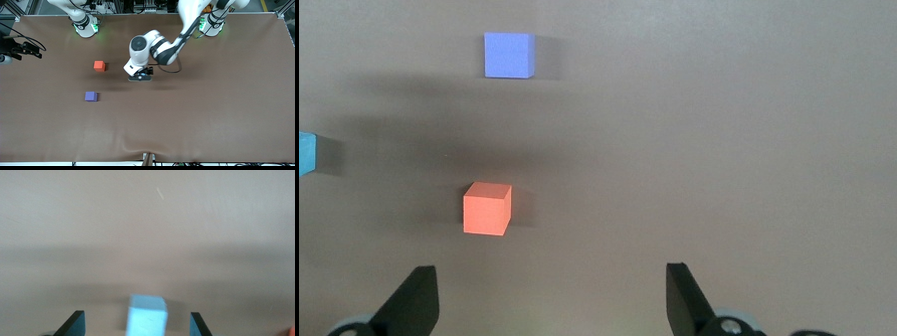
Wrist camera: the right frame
Determine whether the purple block near x=508, y=55 is positioned to the right of the gripper in the frame. (Y/N)
Answer:
N
Determine whether the orange block near x=488, y=209 is positioned to the right of the gripper in the frame. (Y/N)
Answer:
N
Vertical misalignment, gripper frame, to the purple block near x=508, y=55: how much and which way?
Answer:
Up: 116 millimeters
How much farther forward along the gripper's axis is the orange block near x=488, y=209 than the fingertips?
Answer:
Roughly 412 millimeters
Depth estimate for the purple block near x=508, y=55, please.
Answer:
Roughly 528 millimeters
